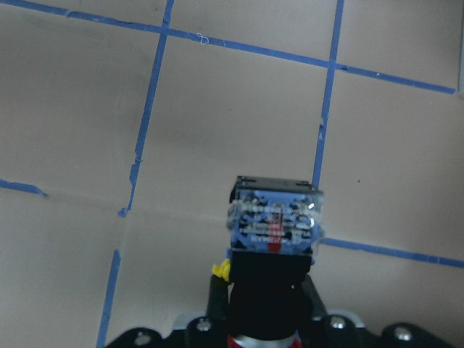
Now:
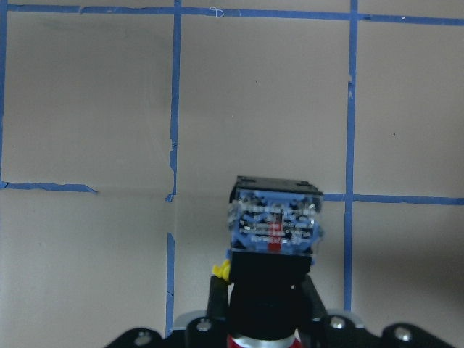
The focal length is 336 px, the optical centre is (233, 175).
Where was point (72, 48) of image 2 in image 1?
[51, 48]
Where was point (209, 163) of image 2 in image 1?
[170, 182]
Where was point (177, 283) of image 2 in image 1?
[114, 306]
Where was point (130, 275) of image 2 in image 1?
[65, 290]
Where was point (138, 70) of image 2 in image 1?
[115, 80]
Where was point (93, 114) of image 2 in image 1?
[60, 115]
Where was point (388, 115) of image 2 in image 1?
[354, 162]
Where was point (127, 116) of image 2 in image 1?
[94, 122]
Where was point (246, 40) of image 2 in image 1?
[227, 70]
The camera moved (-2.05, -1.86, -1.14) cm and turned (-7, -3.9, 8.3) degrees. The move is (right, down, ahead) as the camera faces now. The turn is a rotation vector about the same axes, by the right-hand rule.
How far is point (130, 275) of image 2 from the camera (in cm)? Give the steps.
In image 1: (65, 290)
Lens distortion: small
Without the rotation = (65, 290) rotated by (7, 3.9, -8.3) degrees = (112, 263)
Disparity in x = 112 - 130 = -18 px
Pixels from centre = 112 - 233 = -121 px
Depth = (focal length * move right - pixels from centre * move ahead) / disparity = (336 * (-2.05) - (-121) * (-1.14)) / (-18) = (-688.8 - 137.94) / (-18) = -826.74 / (-18) = 45.9 cm
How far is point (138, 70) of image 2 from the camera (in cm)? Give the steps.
In image 1: (115, 80)
Lens distortion: small
Without the rotation = (115, 80) rotated by (7, 3.9, -8.3) degrees = (120, 54)
Disparity in x = 120 - 138 = -18 px
Pixels from centre = 120 - 233 = -113 px
Depth = (focal length * move right - pixels from centre * move ahead) / disparity = (336 * (-2.05) - (-113) * (-1.14)) / (-18) = (-688.8 - 128.82) / (-18) = -817.62 / (-18) = 45.4 cm
